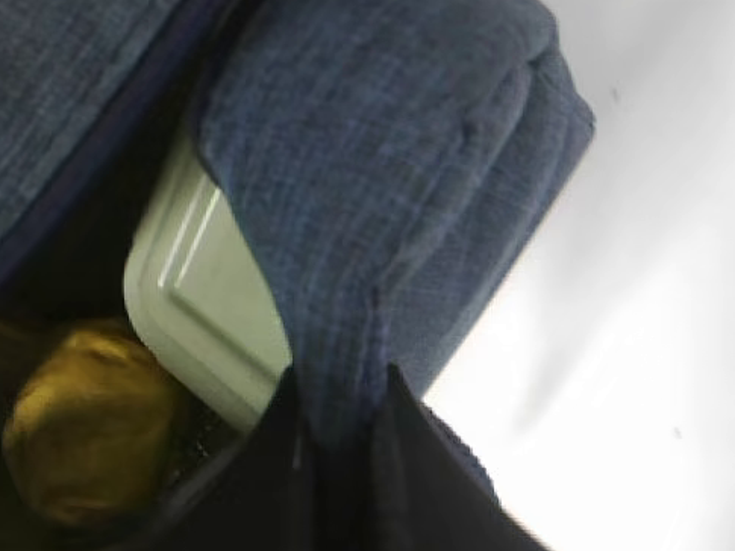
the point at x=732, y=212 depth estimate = 11.3 in.
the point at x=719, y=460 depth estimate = 11.5 in.
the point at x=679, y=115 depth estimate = 11.4 in.
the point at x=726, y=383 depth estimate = 11.4 in.
